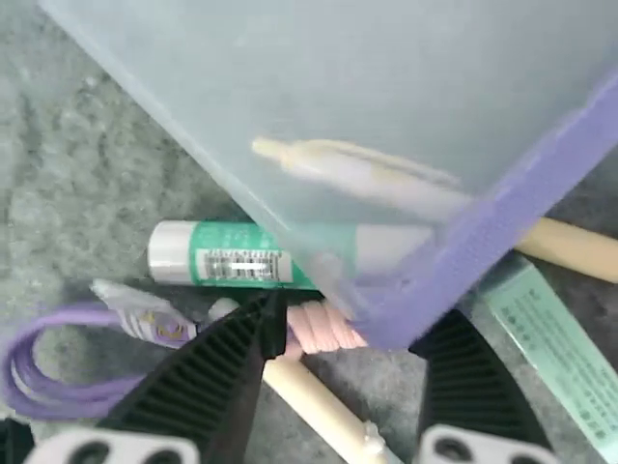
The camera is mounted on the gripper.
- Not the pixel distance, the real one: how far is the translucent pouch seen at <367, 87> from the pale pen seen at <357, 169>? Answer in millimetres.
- around 24 millimeters
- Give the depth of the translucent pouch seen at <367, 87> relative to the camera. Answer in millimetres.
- around 128 millimeters
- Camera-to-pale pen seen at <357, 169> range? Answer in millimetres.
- around 129 millimeters
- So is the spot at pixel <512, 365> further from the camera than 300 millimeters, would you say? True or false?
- false
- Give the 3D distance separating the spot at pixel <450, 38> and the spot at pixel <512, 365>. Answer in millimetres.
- around 98 millimeters
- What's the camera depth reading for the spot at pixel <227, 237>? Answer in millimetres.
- around 128 millimeters
